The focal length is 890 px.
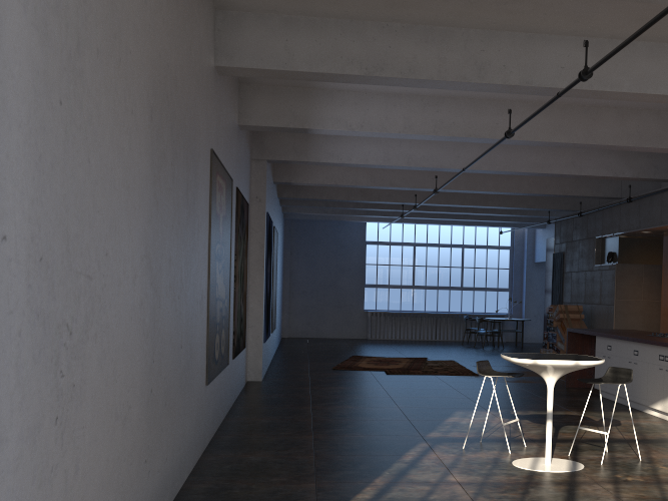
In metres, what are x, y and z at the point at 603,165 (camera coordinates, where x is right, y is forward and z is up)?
(4.42, 14.34, 1.40)

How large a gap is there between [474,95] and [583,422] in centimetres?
429

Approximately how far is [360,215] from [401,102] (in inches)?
496

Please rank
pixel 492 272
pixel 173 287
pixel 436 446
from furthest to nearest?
pixel 492 272, pixel 436 446, pixel 173 287

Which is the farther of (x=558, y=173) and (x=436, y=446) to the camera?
(x=558, y=173)

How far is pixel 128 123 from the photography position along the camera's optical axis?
4465 mm

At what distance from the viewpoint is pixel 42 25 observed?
120 inches

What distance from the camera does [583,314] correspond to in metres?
18.6

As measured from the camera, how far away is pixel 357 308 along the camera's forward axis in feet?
89.2

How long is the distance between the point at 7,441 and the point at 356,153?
463 inches

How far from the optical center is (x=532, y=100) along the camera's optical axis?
1135 cm

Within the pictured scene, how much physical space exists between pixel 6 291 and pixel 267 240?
40.3 ft

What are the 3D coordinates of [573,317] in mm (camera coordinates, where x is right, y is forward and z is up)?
(4886, 17711, -1347)

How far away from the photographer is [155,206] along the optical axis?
5270 mm

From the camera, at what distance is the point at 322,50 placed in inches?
331

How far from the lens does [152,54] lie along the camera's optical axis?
16.8ft

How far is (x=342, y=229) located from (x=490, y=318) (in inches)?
211

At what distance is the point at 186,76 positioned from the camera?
651cm

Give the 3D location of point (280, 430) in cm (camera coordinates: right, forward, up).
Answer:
(-55, 921, -187)

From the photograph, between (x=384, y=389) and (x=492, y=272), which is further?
(x=492, y=272)

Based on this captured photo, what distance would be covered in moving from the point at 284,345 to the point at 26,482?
67.1 feet

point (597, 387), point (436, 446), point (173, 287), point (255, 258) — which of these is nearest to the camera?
point (173, 287)

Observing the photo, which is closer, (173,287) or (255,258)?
(173,287)
